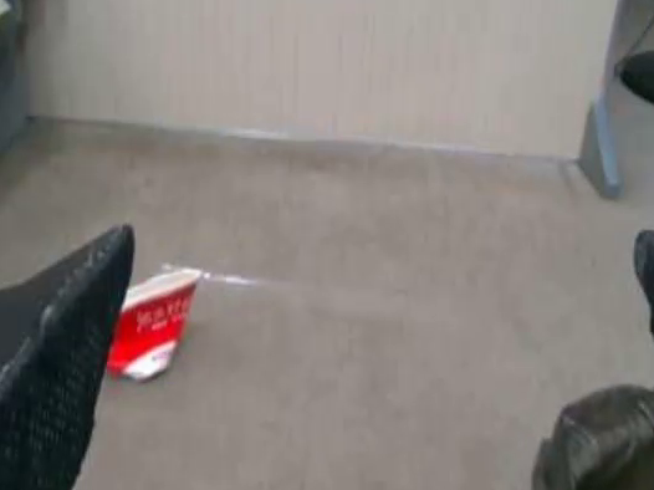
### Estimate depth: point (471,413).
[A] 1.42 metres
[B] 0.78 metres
[B] 0.78 metres

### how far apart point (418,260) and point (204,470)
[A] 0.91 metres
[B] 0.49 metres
[B] 0.49 metres

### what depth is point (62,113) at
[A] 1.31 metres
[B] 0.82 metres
[A] 1.31 metres

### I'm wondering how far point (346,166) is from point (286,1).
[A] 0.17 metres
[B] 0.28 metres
[B] 0.28 metres

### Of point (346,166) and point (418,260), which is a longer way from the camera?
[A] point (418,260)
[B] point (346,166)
[B] point (346,166)

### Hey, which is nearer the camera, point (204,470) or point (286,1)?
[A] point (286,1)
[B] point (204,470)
[B] point (204,470)

